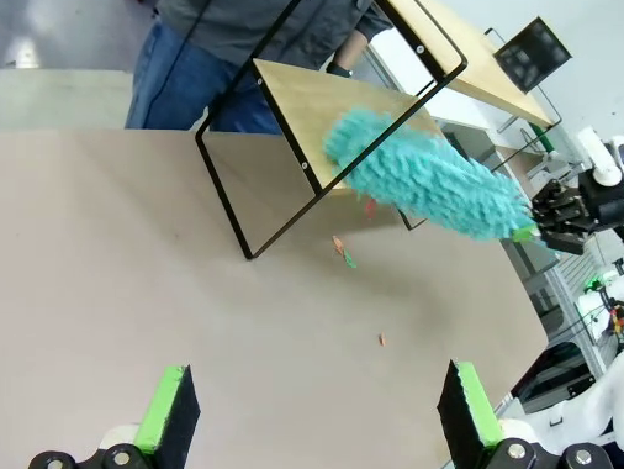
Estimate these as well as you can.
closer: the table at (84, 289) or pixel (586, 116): the table at (84, 289)
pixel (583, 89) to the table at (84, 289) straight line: 4.3 m
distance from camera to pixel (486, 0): 2.7 m
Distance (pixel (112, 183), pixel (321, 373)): 0.4 m
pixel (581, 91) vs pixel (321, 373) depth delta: 2.9 m
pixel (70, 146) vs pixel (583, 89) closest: pixel (70, 146)
